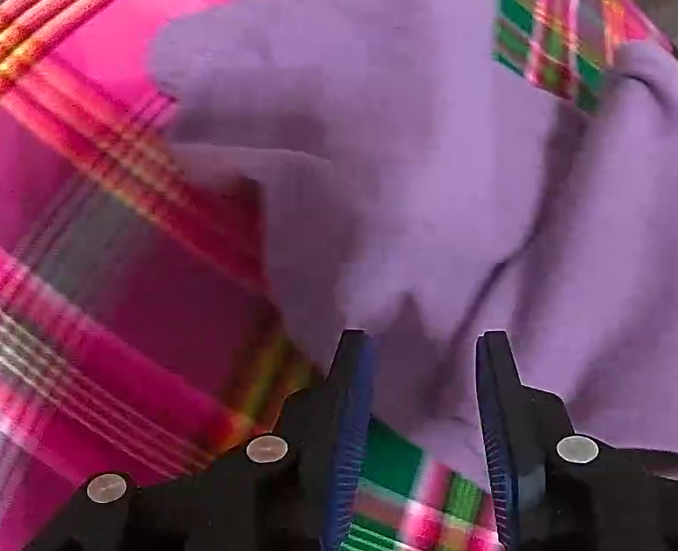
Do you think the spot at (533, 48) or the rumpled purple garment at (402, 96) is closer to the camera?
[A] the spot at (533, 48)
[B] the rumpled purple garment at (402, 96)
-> B
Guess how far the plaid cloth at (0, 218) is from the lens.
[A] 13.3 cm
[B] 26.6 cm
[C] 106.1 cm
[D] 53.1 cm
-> A
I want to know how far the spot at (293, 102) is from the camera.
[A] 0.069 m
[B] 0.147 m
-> B
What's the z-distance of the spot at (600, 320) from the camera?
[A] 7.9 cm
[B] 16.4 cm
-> B
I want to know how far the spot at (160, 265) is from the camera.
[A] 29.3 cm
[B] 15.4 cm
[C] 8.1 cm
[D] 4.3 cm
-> B
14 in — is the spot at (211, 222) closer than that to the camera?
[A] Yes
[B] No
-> A
